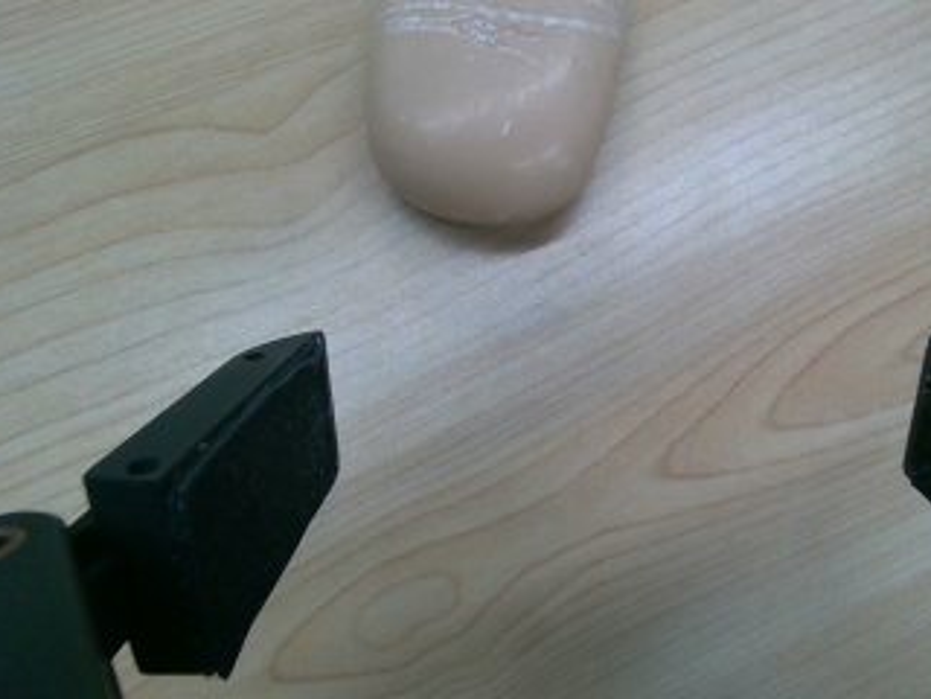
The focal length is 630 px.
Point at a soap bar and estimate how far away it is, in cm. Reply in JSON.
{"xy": [493, 100], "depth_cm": 13.2}
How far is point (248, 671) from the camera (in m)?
0.140
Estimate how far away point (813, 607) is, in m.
0.145
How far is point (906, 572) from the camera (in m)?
0.147
